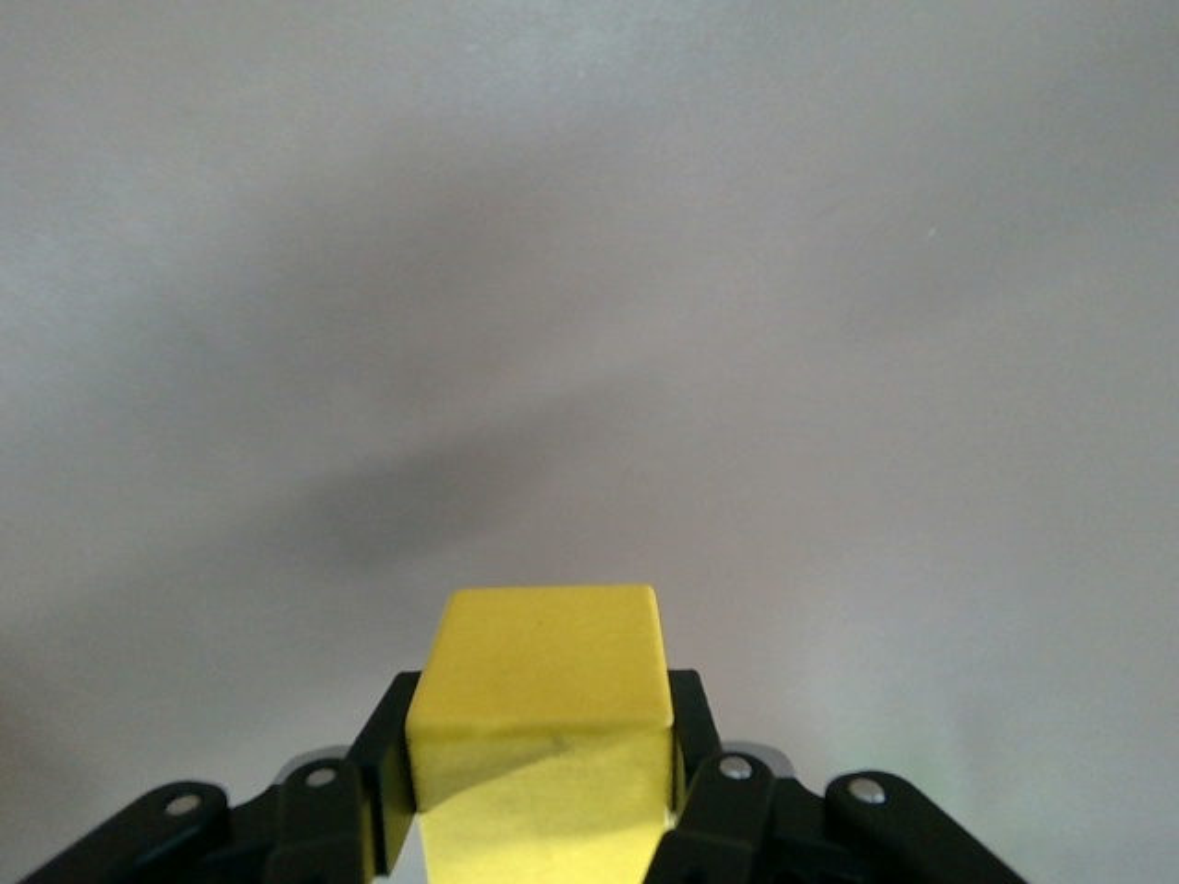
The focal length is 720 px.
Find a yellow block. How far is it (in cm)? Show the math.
Position in the image: (538, 728)
Edge pixels: (408, 734), (671, 734)
Apparent size = 671 - 408 = 263 px
Real size ≈ 4.6 cm
Depth = focal length × real size / apparent size = 720 × 4.6 / 263 = 12.6 cm
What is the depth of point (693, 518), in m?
0.403
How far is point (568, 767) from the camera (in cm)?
12.3
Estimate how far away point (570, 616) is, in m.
0.153
